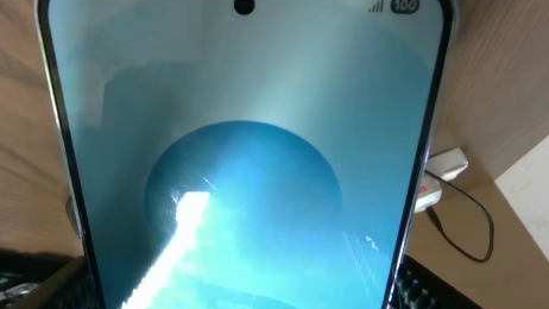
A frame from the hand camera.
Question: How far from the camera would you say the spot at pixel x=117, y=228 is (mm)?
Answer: Its depth is about 82 millimetres.

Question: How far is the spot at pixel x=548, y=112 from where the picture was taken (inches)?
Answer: About 23.2 inches.

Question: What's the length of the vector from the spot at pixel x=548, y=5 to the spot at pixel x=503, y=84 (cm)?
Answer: ~13.4 centimetres

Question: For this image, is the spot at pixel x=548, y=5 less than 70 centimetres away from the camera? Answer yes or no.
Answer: Yes.

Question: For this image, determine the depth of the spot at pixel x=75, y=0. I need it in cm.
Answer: I'd estimate 6.3 centimetres.

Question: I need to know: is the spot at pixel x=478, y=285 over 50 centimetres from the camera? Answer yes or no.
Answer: Yes.

